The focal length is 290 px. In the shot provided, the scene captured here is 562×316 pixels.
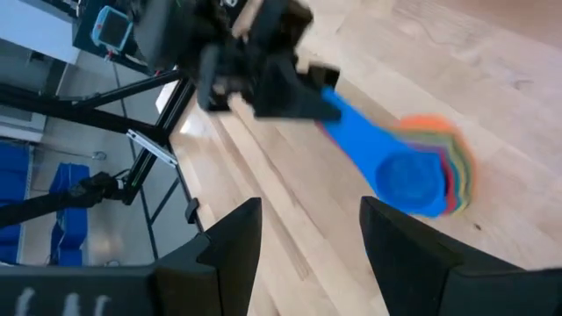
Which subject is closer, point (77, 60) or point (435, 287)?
point (435, 287)

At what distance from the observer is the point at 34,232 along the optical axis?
3.12 meters

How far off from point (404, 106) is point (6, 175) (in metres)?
4.21

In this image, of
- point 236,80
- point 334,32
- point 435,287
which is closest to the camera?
point 435,287

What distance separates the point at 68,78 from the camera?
494.0cm

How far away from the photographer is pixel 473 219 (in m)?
0.29

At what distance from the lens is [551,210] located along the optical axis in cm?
25.6

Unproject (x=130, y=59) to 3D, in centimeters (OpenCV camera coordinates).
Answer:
(-140.4, -93.9, 260.6)

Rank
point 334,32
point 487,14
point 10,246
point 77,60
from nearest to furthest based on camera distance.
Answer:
point 487,14, point 334,32, point 10,246, point 77,60

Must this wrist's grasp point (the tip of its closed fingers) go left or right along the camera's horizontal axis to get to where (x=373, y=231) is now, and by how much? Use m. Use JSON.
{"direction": "right", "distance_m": 0.019}

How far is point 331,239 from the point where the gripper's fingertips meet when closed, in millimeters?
314

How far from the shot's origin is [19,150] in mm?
3366

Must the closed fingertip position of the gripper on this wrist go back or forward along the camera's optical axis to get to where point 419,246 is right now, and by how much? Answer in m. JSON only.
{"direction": "back", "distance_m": 0.043}

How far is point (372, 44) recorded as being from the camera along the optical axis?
41.6 centimetres

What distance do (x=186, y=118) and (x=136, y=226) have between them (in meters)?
2.49

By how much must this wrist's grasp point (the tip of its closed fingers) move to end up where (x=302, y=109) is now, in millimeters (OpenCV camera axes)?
(8, -65, 148)

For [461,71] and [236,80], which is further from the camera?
[461,71]

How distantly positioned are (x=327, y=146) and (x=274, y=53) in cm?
19.1

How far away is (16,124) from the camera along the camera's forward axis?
379.4cm

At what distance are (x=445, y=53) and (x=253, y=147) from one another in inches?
13.72

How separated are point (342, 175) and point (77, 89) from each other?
5.83 meters

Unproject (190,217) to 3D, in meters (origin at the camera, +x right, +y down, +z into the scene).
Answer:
(-0.208, 0.130, 0.647)

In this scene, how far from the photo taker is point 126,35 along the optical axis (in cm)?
233.3

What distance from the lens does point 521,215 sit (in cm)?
26.9

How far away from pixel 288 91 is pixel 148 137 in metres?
0.64

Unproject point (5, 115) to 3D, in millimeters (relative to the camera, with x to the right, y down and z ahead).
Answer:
(-3711, -606, 3771)
